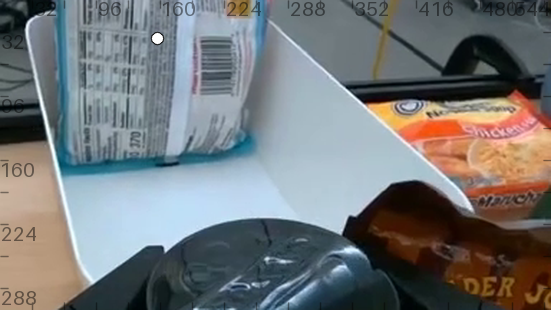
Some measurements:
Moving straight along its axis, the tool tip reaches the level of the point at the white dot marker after 5 inches.
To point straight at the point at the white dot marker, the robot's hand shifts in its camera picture up.
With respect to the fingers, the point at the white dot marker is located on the left.
